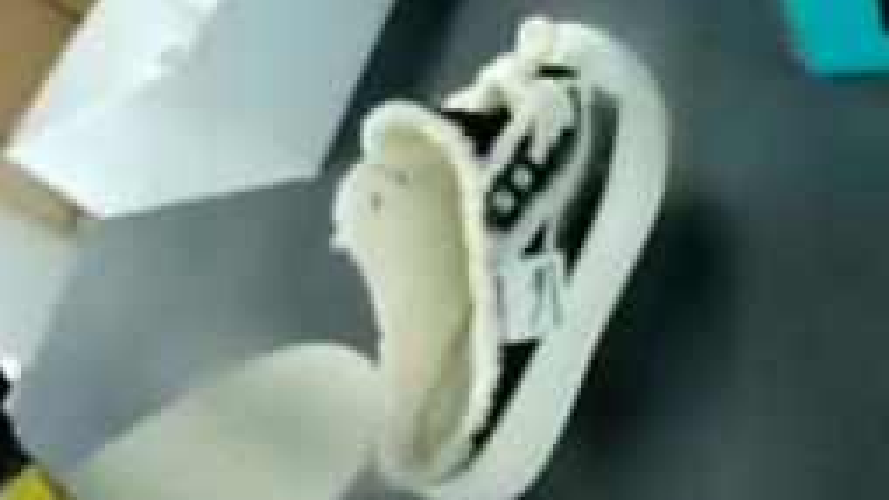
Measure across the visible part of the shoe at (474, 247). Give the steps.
True size ≈ 14.2 cm
Opposite edges: (336, 186), (615, 309)
Size in the image = √((615 − 336)² + (309 − 186)²) = 305 px
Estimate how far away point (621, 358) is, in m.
0.326
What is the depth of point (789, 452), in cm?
25.7
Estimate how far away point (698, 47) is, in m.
0.375
